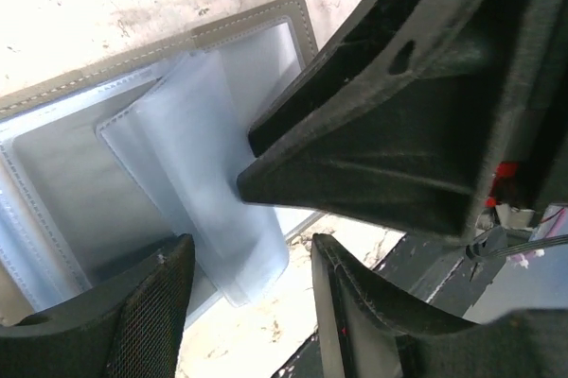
Relative to the gripper, the stitched taupe card holder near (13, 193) is on the left.
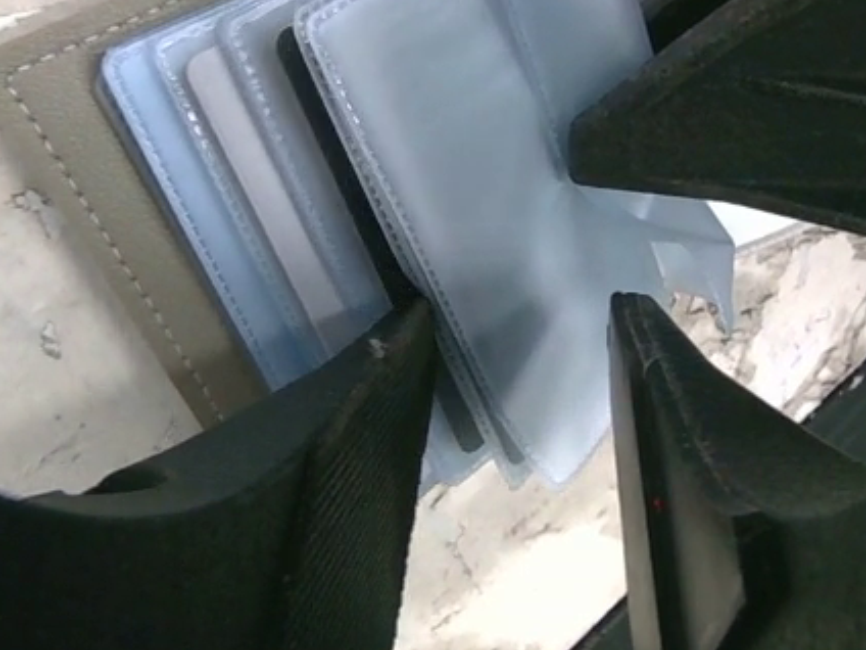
Relative to the gripper, the stitched taupe card holder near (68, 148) is on the left.
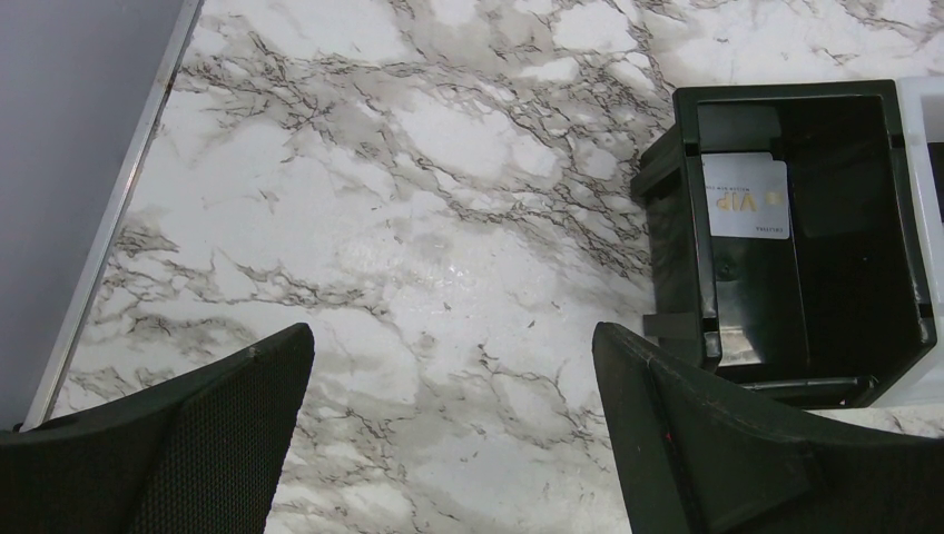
Relative to the gripper, the pale grey credit card is on the right.
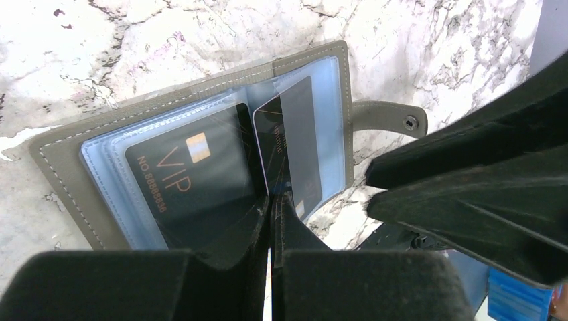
Relative to the gripper, the strap is on the right.
